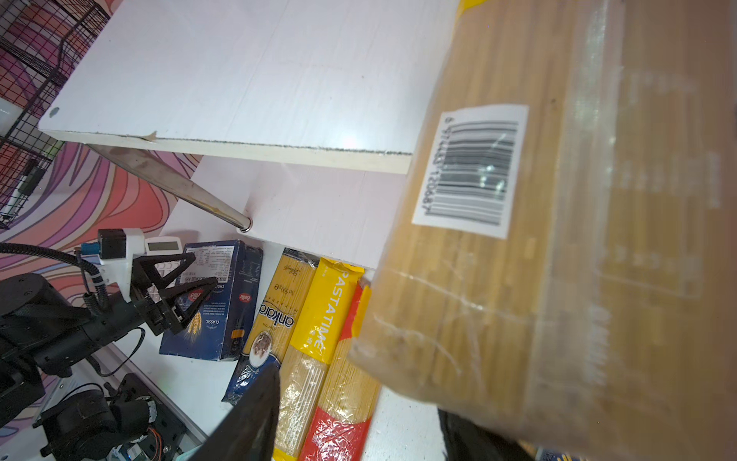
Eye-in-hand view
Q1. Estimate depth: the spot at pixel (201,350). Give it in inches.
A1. Somewhere near 17.4 inches.

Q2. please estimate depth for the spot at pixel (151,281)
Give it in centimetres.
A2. Its depth is about 42.3 centimetres.

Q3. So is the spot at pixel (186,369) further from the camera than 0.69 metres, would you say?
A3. no

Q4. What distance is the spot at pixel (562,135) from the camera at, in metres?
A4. I'd estimate 0.076 metres.

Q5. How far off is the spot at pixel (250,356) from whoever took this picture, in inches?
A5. About 18.0 inches from the camera.

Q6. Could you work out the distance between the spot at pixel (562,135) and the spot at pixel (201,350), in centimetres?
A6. About 53.6 centimetres apart.

